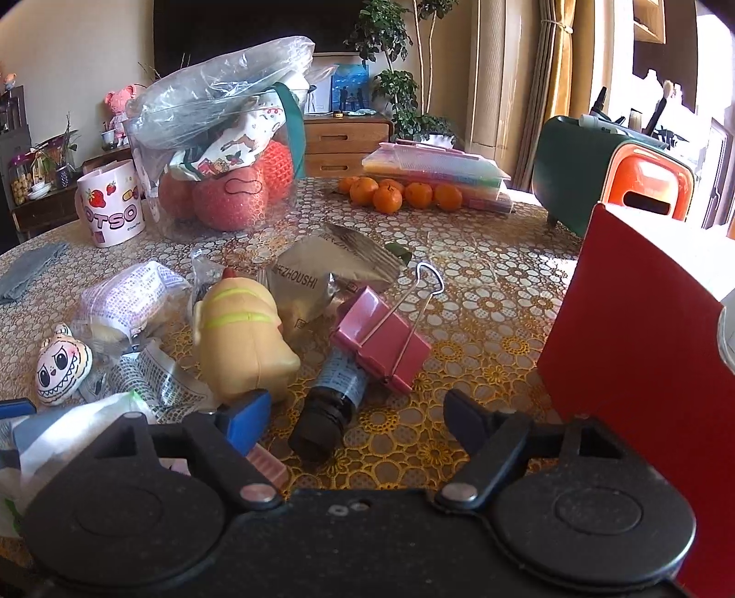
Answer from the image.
**Please work out how wide the dark bottle seen at (333, 401) is. Tell me briefly.**
About 23 millimeters across.

**Which has the larger depth value, the red-edged cardboard box seen at (639, 352) or the pink binder clip seen at (381, 341)? Tell me briefly.**
Farther: the pink binder clip

**Quick one: depth of the dark bottle seen at (333, 401)? Tell me briefly.**
It's roughly 151 millimeters from the lens.

